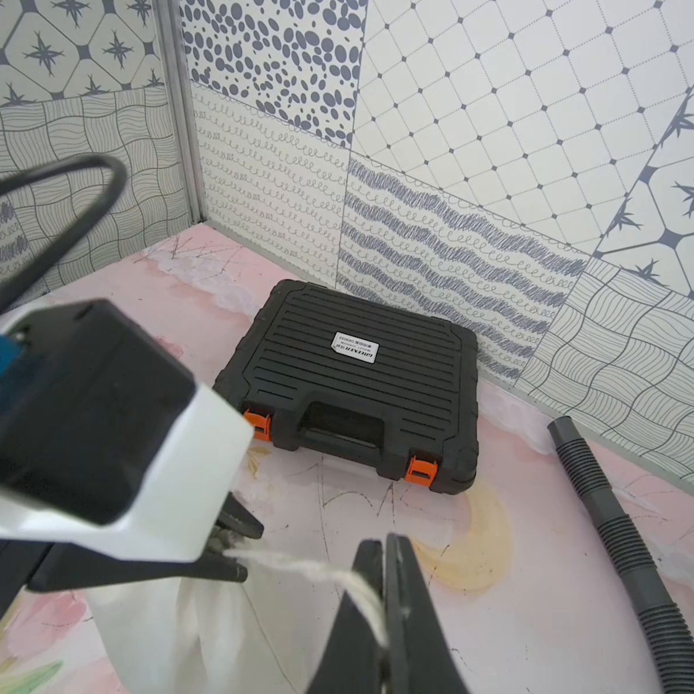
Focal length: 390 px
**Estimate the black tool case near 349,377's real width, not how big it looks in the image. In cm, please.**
approximately 35.6 cm

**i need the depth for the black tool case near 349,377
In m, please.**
approximately 0.563 m

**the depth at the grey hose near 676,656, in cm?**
approximately 43.1 cm

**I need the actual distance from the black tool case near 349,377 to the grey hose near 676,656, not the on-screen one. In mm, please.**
approximately 485 mm

